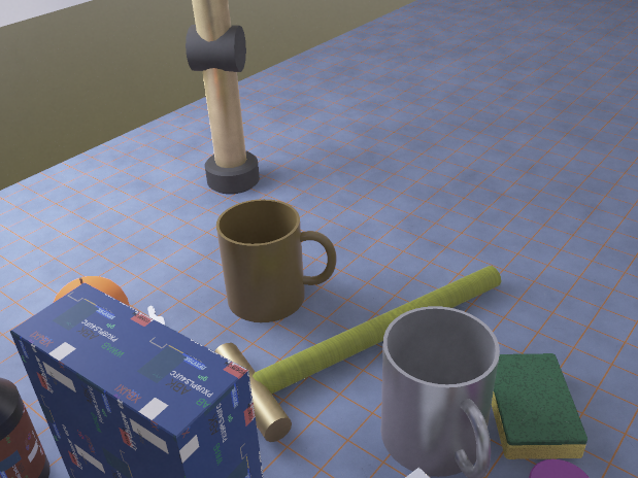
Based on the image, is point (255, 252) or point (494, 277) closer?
point (255, 252)

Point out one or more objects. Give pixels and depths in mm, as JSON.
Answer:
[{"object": "hammer", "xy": [341, 349], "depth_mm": 644}, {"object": "mug", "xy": [434, 410], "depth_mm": 504}, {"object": "sponge", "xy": [536, 409], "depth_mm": 570}]

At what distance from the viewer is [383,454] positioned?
0.568 meters

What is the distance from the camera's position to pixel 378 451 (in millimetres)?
571

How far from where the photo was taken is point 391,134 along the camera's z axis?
1061mm

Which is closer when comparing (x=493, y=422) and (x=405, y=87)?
(x=493, y=422)

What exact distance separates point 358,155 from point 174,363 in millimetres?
669

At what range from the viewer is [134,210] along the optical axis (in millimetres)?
903

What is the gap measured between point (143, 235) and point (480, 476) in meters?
0.528

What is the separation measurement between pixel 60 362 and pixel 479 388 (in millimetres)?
295

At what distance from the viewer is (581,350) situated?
0.659 m

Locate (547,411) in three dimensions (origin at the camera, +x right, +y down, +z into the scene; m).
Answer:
(0.195, 0.147, 0.568)

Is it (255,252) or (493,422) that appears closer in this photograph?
(493,422)

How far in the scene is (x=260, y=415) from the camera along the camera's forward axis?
57.9cm

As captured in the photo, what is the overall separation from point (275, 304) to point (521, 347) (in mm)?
252

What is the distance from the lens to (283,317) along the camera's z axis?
0.714 m

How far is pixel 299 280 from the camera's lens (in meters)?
0.710

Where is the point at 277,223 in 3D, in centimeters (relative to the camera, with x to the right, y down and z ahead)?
(-4.5, -1.8, 73.2)
